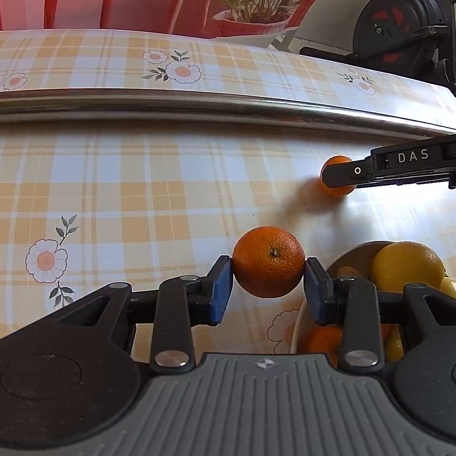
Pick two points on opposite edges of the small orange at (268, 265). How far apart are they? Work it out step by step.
Physical size ≈ 3.3 cm
Edge pixels: (268, 226), (268, 297)
Size in the image = 297 − 226 = 71 px
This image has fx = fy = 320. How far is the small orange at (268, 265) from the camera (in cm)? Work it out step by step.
Depth = focal length × physical size / size in the image = 320 × 3.3 / 71 = 14.9 cm
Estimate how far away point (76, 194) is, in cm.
20.4
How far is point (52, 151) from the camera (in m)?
0.212
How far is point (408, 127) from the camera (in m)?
0.379
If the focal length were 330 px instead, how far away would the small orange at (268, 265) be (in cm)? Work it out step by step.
Depth = focal length × physical size / size in the image = 330 × 3.3 / 71 = 15.3 cm
